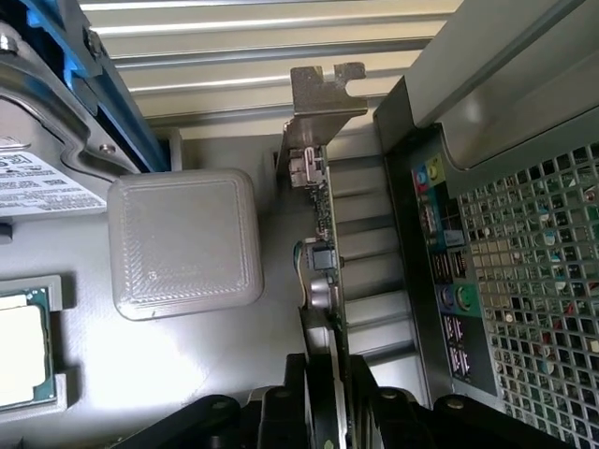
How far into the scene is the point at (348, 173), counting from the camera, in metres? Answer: 0.232
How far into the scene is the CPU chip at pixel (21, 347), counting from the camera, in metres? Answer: 0.177
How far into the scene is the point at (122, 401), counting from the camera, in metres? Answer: 0.190
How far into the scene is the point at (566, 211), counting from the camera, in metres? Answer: 0.122
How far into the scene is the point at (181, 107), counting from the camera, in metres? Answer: 0.222
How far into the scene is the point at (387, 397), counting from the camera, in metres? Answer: 0.101
